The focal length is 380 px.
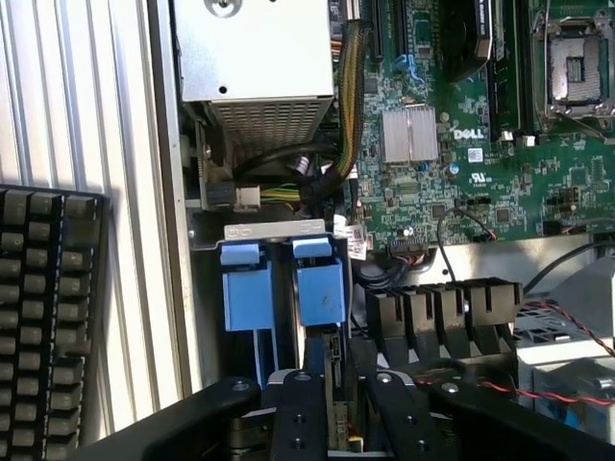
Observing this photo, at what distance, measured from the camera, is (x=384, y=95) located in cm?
31.0

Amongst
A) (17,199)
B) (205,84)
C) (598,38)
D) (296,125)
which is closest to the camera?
(205,84)

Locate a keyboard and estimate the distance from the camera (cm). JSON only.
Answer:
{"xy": [48, 317], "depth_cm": 28.2}

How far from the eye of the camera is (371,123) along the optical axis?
1.015ft

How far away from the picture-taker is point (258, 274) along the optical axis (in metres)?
0.168

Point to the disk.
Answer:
(332, 384)

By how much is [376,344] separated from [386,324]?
1.7cm

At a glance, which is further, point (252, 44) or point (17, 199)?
point (17, 199)

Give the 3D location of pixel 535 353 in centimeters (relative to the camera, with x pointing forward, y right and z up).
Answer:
(24.7, 15.1, -7.9)

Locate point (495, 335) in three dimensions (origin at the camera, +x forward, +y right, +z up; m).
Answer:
(0.246, 0.123, -0.066)

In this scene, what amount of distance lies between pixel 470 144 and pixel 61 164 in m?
0.341

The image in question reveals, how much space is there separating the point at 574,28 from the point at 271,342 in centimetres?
36.5

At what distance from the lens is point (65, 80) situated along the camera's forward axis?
12.00 inches

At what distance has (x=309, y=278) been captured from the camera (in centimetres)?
17.0

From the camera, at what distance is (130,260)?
1.036 feet

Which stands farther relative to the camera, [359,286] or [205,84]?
[359,286]

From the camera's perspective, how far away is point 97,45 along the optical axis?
30.6 centimetres

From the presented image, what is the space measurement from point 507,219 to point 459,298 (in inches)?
4.81

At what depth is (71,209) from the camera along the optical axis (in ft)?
0.911
